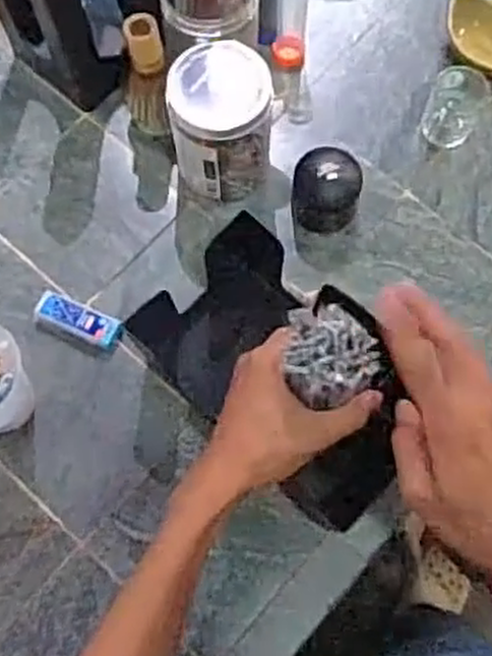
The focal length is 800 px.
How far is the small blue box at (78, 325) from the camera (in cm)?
72.8
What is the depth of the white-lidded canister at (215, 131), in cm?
73.6
